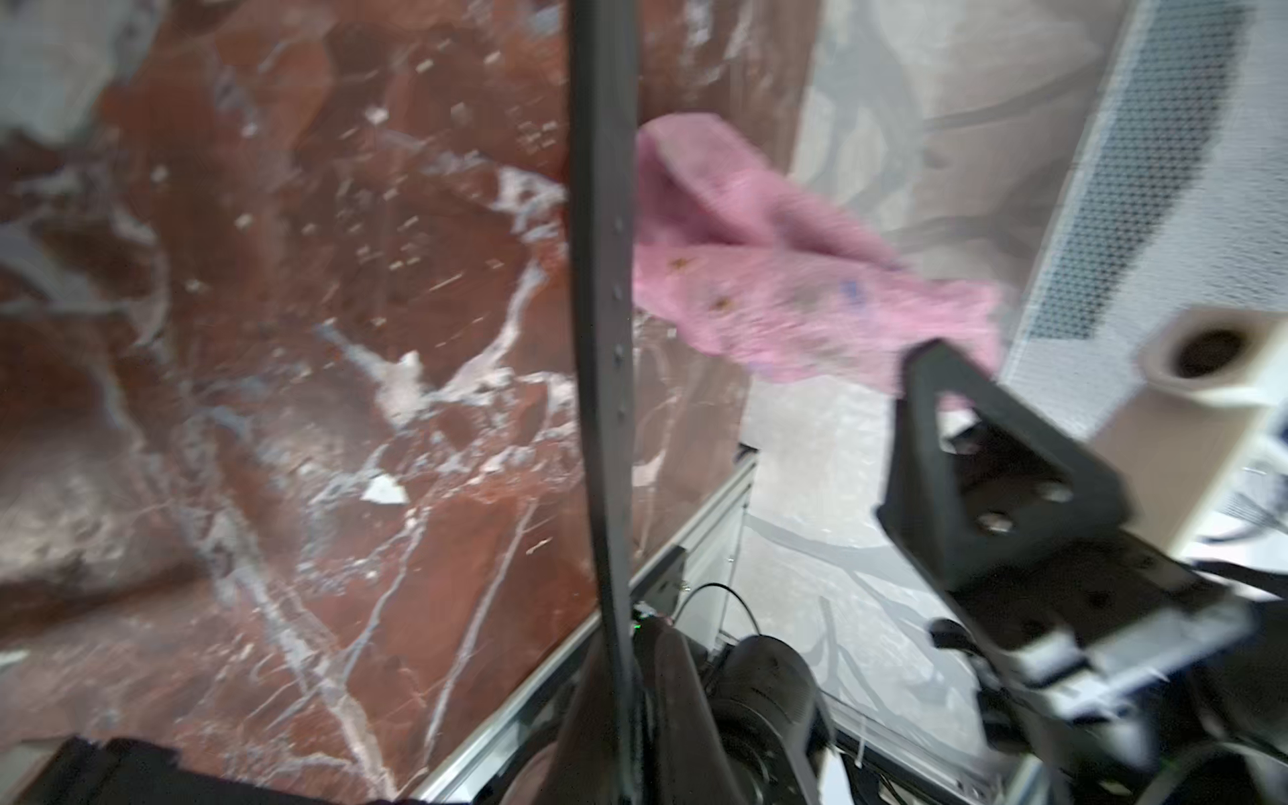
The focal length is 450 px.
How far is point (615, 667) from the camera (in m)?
0.07
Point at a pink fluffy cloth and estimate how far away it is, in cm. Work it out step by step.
Pixel: (780, 286)
Edges: (746, 366), (841, 210)
Span in pixels = √((841 − 746)² + (366 − 210)²) = 183 px
Real span ≈ 6.3 cm
Depth = focal length × real span ÷ span in pixels = 450 × 6.3 ÷ 183 = 15.5 cm
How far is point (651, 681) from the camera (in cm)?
8.2
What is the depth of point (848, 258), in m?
0.16
